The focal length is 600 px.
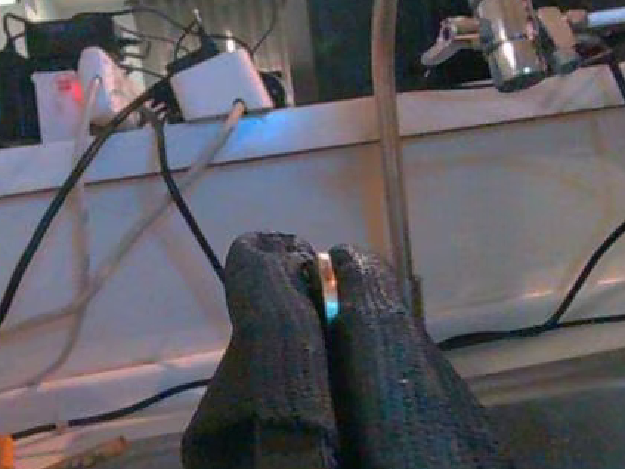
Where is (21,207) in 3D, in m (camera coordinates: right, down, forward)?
(-0.229, -0.021, 0.445)

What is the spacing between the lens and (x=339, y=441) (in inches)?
2.64

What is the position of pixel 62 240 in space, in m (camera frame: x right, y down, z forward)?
(-0.200, 0.005, 0.457)

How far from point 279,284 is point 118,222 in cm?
41.4

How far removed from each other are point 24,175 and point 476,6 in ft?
1.127

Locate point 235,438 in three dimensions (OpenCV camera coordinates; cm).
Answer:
(-0.8, 2.2, 6.1)

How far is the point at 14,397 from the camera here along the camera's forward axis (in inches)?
18.42

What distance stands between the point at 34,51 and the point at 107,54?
0.066 metres

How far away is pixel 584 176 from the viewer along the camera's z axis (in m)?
0.560

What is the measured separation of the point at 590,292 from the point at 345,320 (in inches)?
21.83

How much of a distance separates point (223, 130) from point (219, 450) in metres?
0.413

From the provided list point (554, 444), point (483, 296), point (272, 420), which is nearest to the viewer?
point (272, 420)

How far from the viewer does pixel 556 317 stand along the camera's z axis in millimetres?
556

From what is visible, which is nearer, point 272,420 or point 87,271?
point 272,420

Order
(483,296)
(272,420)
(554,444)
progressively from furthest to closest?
(483,296), (554,444), (272,420)

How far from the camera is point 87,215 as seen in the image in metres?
0.461

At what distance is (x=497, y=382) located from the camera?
0.481 m

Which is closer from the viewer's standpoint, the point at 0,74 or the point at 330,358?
the point at 330,358

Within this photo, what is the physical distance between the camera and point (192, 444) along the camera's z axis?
65 millimetres

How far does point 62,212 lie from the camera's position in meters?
0.453

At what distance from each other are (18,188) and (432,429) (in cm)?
45.3

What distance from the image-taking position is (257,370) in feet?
0.218

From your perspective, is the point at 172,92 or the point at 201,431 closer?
the point at 201,431
